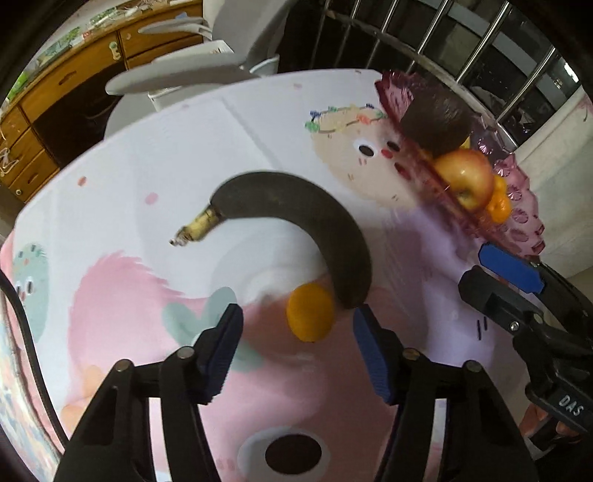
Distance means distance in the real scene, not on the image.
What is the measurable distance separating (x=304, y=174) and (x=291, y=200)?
5.6 centimetres

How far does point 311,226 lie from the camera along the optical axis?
0.514 ft

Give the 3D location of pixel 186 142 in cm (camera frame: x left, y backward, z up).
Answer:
(10.8, -19.0, 10.8)

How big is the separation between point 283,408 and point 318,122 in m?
0.270

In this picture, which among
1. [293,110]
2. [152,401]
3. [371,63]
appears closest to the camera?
[152,401]

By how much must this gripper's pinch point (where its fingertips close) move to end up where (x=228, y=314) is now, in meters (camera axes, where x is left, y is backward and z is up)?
(0.032, 0.026, 0.005)

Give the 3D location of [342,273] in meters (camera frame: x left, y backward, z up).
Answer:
(-0.031, -0.150, -0.015)

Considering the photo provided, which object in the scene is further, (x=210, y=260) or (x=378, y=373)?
(x=210, y=260)

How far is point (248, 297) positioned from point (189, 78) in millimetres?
336

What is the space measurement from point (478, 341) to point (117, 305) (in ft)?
1.085

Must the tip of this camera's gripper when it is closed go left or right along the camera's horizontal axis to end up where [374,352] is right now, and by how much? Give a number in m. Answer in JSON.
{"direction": "right", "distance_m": 0.033}

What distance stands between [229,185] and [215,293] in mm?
76

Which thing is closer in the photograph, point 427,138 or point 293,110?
point 427,138

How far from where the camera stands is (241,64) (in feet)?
0.873

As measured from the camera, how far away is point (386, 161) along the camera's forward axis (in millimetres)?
221

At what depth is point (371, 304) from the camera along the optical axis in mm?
164

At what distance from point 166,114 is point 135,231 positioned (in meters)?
0.153

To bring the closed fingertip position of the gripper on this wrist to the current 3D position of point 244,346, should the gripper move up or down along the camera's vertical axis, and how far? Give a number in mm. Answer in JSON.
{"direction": "down", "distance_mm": 28}

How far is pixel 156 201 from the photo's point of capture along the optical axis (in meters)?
0.164

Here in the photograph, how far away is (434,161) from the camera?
0.163m

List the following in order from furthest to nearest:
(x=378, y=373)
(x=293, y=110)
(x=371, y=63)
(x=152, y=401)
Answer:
(x=371, y=63) > (x=293, y=110) > (x=152, y=401) > (x=378, y=373)

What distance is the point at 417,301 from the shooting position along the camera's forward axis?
171 millimetres

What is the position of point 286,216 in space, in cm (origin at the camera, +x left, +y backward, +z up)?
(0.6, -16.0, 2.5)

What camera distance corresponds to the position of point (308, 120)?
0.224 m

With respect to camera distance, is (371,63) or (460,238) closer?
(460,238)

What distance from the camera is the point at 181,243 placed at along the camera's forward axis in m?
0.157

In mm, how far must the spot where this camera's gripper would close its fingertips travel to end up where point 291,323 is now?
9
